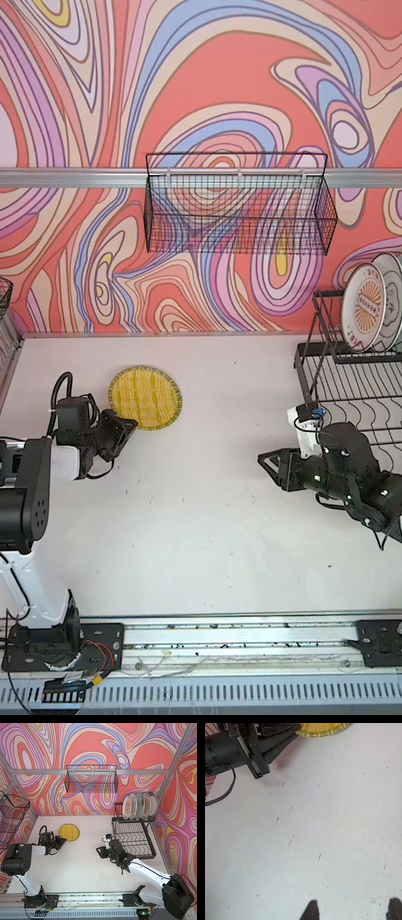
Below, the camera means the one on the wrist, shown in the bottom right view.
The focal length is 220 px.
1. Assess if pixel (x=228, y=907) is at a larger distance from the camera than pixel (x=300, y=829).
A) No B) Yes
B
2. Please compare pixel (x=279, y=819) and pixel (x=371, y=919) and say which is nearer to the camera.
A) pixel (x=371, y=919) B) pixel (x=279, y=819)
A
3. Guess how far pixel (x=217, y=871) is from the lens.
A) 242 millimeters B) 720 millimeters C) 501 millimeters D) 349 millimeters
C
